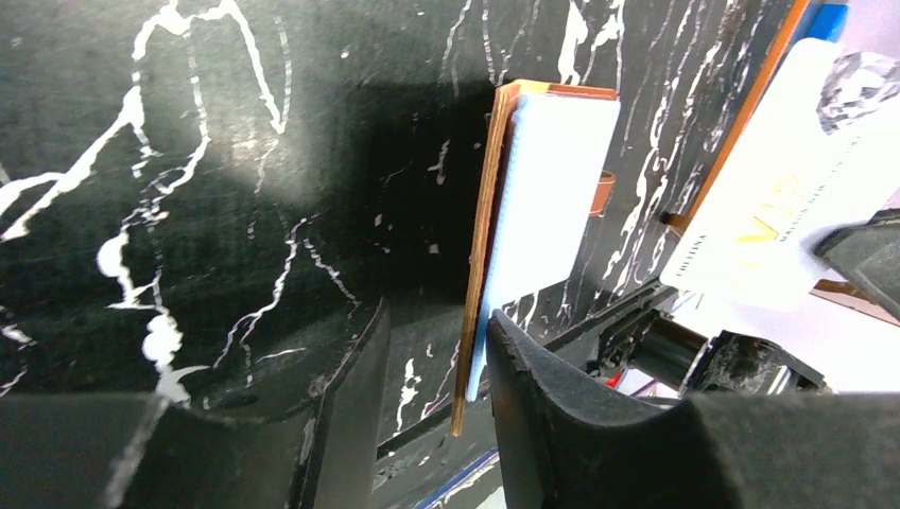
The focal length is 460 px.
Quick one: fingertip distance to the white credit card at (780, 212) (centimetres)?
About 11.9 cm straight-line.
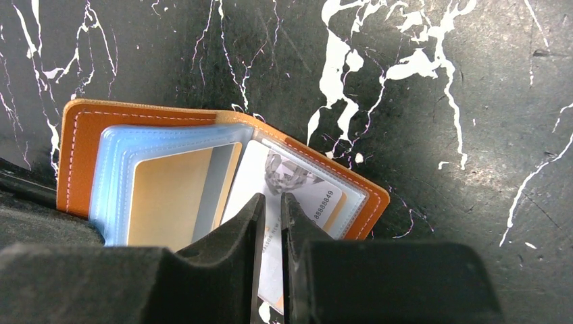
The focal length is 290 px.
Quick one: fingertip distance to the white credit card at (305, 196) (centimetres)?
About 1.7 cm straight-line.
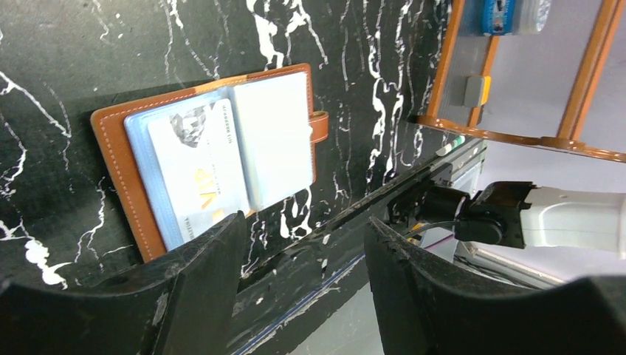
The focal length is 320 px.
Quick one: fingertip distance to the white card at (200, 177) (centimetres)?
About 8.1 cm straight-line.
